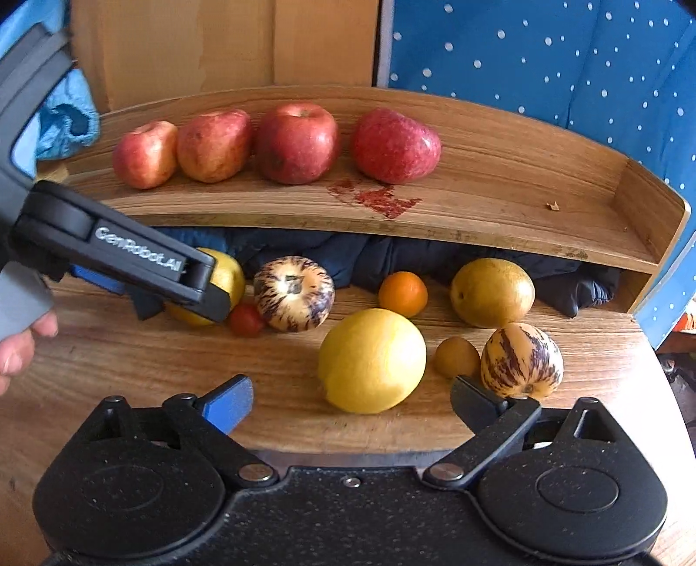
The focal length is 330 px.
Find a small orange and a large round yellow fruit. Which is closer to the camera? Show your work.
Small orange: at (402, 293), depth ≈ 22.3 cm
Large round yellow fruit: at (373, 354), depth ≈ 15.8 cm
Comparison: 15.8 < 22.3
Answer: large round yellow fruit
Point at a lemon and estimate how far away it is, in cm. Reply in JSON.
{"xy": [228, 276], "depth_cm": 19.9}
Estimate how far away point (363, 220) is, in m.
0.211
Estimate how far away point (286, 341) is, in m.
0.219
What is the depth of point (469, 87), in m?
0.231
